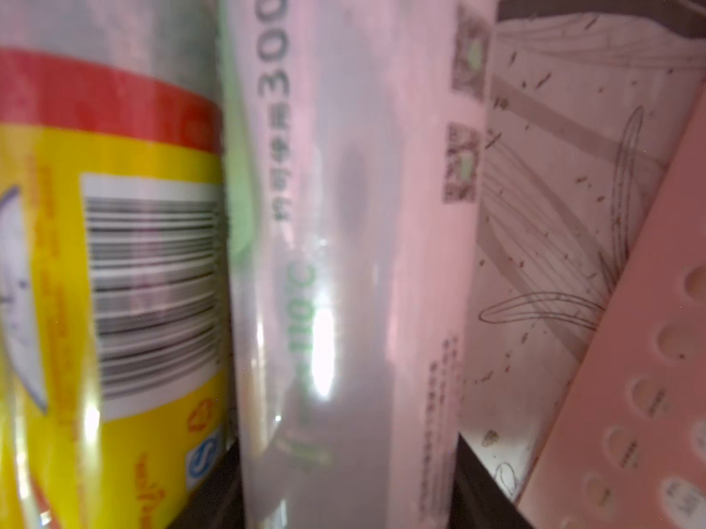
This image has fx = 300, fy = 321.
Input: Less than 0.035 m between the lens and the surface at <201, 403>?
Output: no
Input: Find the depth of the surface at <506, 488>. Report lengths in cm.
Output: 10.8 cm
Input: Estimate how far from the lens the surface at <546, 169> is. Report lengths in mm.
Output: 87 mm
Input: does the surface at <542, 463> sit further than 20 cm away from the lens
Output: no
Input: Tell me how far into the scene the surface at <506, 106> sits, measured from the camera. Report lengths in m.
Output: 0.083 m
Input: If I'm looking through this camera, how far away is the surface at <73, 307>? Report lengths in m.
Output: 0.047 m
